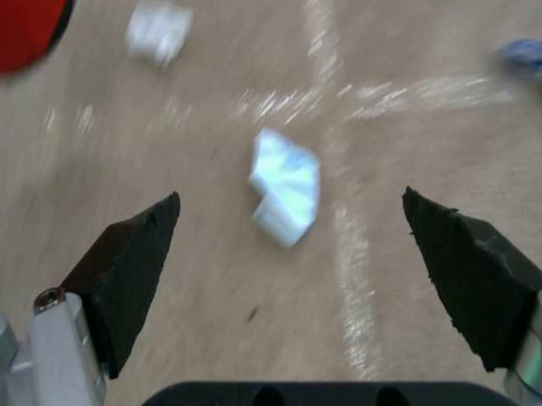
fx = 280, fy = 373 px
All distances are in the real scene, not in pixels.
Q1. Distance from the spot at pixel x=150, y=79 to the spot at pixel x=511, y=167?
A1. About 56.0 centimeters

Q2. Compute the depth of the pale blue mask at x=285, y=186 in camera coordinates.
A2. About 37.1 centimeters

Q3. how far between the spot at pixel x=333, y=176 and the pale blue mask at x=285, y=186
A3. About 7.8 centimeters

Q4. Depth check: which is nearer the camera, the spot at pixel x=333, y=176 or the spot at pixel x=451, y=23?
A4. The spot at pixel x=333, y=176

Q5. i need the depth for the spot at pixel x=150, y=79
A5. About 44.1 centimeters

